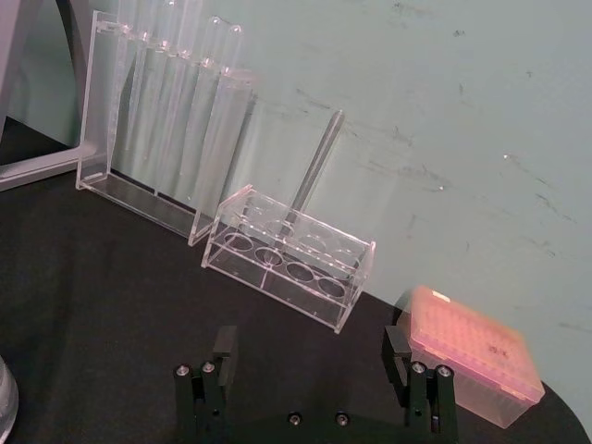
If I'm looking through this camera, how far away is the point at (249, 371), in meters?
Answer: Maybe 0.284 m.
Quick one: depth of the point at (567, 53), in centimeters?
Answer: Close to 30.0 cm.
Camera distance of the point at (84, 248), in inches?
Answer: It's 13.1 in away.
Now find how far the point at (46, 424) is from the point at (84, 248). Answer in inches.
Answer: Close to 6.6 in.
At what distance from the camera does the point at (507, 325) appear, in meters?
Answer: Depth: 0.401 m.
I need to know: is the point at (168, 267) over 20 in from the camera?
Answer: No
